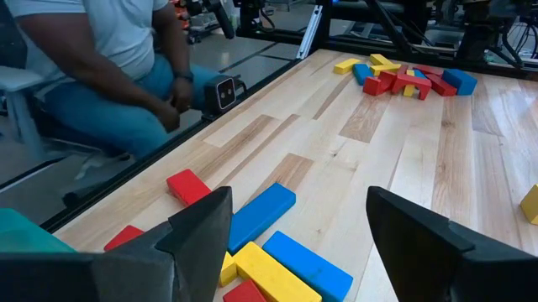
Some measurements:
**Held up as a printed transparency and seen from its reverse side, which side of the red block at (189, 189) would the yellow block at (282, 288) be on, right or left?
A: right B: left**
B

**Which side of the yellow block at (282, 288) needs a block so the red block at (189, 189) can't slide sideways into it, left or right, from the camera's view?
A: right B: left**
B

